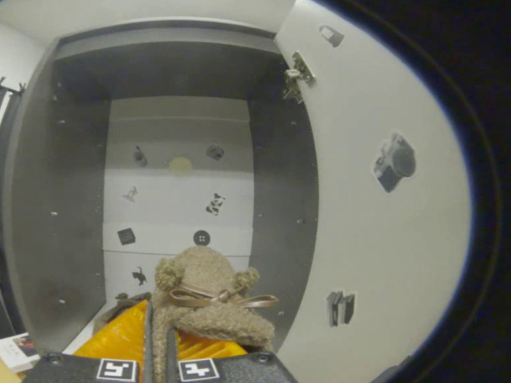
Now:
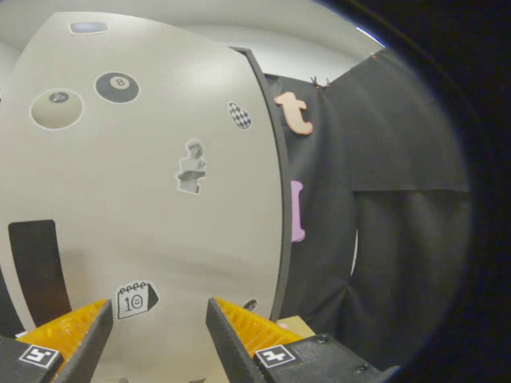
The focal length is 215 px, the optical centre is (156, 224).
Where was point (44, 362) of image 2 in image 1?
on the gripper
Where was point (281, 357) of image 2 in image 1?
on the gripper
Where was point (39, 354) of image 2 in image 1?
on the gripper
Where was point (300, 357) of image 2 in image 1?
on the gripper
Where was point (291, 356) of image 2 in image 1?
on the gripper
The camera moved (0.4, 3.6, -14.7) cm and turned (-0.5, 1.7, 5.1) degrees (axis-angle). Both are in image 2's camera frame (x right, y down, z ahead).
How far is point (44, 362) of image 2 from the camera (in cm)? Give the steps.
Same point in image 1: it moves with the camera, so can't triangulate
Depth ≈ 6.2 cm
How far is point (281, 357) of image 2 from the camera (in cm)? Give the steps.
Same point in image 1: it moves with the camera, so can't triangulate
Depth ≈ 6.4 cm
